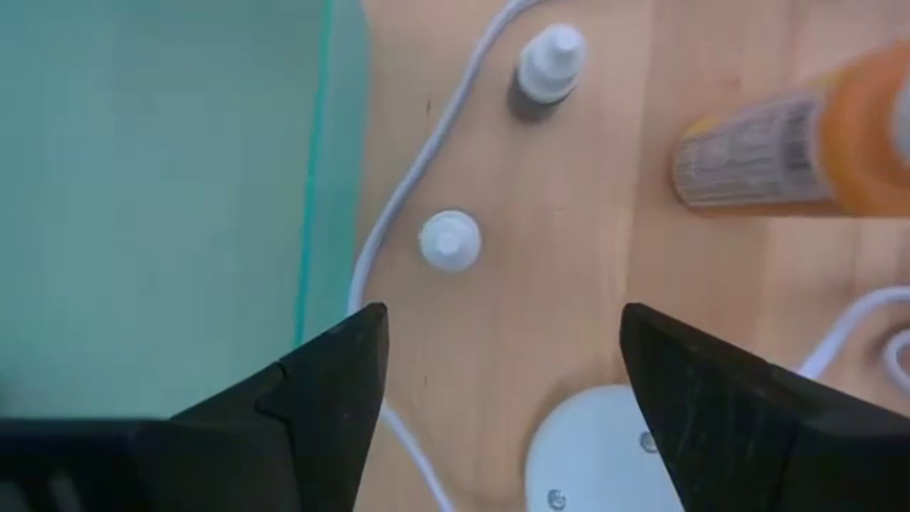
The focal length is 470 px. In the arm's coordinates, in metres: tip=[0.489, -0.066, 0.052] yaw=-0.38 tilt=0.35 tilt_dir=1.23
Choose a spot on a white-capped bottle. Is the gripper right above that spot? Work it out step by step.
White-capped bottle: at (450, 238)
Spot straight below the gripper: (486, 306)
Error right in the picture ≈ -0.012 m
Error up in the picture ≈ 0.023 m
Picture right, in the arm's axes = (cos(yaw), sin(yaw)) = (cos(-0.38), sin(-0.38)) = (0.929, -0.371)
Picture up, in the arm's axes = (-sin(yaw), cos(yaw)) = (0.371, 0.929)
Move = error right × picture right + error up × picture up = -0.012 × (0.929, -0.371) + 0.023 × (0.371, 0.929) = (-0.003, 0.026) m
New position = tip + move = (0.489, -0.066) + (-0.003, 0.026) = (0.486, -0.040) m
Distance to move = √((-0.003)² + 0.026²) = 0.026 m
Lined up (within 0.02 m)? 0.026 ≥ 0.02, so no
